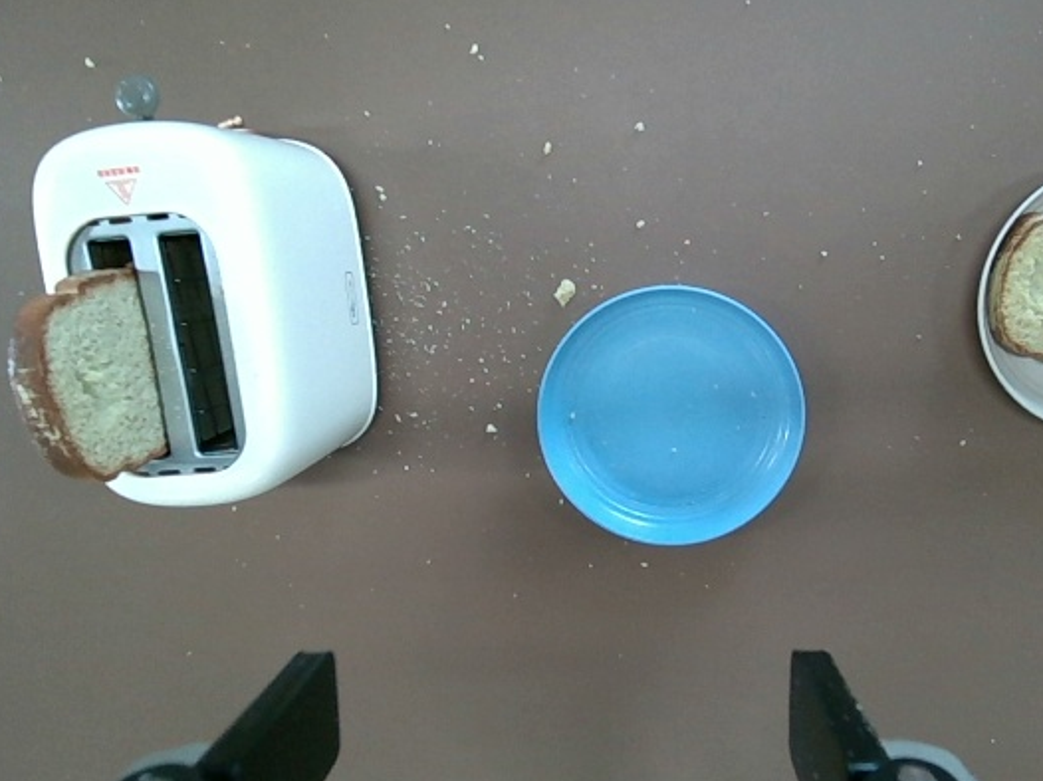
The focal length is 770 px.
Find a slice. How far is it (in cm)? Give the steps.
Pixel: (82, 367)
Edges: (66, 280), (100, 479)
Span in the image = √((100 - 66)² + (479 - 280)²) = 202 px
True span ≈ 10.5 cm
Depth = focal length × true span / span in the image = 770 × 10.5 / 202 = 40.0 cm
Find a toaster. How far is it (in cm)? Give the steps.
Pixel: (232, 224)
Edges: (181, 123), (235, 500)
Span in the image = √((235 - 181)² + (500 - 123)²) = 381 px
True span ≈ 21.4 cm
Depth = focal length × true span / span in the image = 770 × 21.4 / 381 = 43.2 cm
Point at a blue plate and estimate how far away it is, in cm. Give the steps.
Pixel: (673, 409)
Edges: (538, 415), (804, 415)
Span in the image = 804 - 538 = 266 px
True span ≈ 19.8 cm
Depth = focal length × true span / span in the image = 770 × 19.8 / 266 = 57.3 cm
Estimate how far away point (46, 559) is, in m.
0.64
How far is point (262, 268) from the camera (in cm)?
43.3
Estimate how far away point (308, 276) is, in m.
0.48
